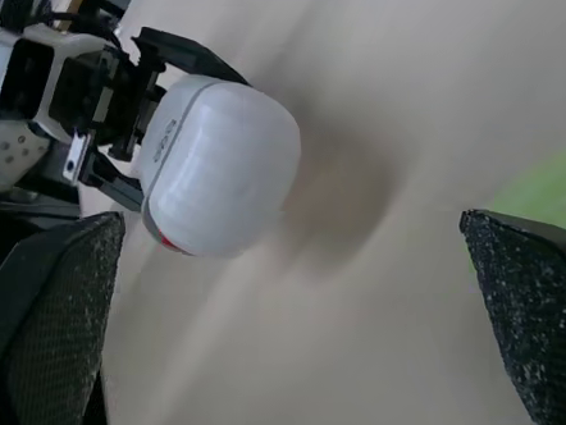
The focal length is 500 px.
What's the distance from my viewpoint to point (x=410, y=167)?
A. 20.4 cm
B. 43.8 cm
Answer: A.
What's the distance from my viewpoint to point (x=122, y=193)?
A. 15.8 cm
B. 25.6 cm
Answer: B.
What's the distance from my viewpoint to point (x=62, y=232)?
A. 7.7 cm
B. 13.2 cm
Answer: A.
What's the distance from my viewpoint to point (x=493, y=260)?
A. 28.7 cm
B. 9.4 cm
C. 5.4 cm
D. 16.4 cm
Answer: B.
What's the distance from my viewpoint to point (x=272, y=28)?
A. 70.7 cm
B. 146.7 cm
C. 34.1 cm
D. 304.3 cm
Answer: C.
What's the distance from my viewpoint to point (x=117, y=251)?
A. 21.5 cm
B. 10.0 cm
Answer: B.
